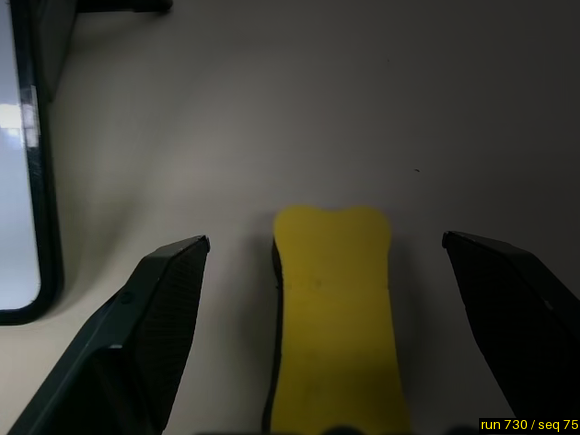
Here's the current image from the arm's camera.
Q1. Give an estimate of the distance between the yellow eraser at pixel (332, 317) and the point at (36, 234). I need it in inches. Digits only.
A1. 3.4

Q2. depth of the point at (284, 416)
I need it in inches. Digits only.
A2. 3.5

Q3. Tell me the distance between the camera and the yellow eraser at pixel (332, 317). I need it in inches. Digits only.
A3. 3.9

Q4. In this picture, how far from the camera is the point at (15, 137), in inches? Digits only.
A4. 3.9

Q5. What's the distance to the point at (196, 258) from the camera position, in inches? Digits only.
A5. 3.6

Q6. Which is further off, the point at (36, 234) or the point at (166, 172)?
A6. point at (166, 172)

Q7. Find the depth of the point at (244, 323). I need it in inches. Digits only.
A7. 4.4

